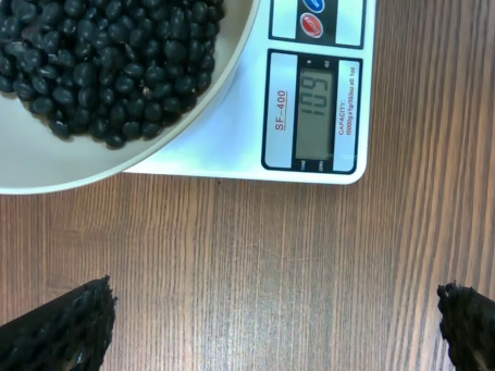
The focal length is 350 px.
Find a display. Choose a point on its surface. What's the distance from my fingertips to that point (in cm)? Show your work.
Where the fingertips would meet: pixel (282, 301), depth ≈ 9.5 cm
Display: pixel (312, 149), depth ≈ 20.3 cm
Forward = object depth − fingertip depth = 20.3 − 9.5 = 10.8 cm
Right of the fingertips ≈ 1.6 cm
Down from the fingertips ≈ -4.9 cm
Total distance = √(forward² + right² + down²) = √(10.8² + 1.6² + (-4.9)²) = 12.0 cm
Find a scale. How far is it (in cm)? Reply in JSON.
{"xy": [283, 132], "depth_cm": 20.0}
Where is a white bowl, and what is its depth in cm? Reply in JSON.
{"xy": [3, 157], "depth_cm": 14.5}
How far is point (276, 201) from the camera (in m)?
0.221
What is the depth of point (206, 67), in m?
0.172
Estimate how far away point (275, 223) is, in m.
0.222
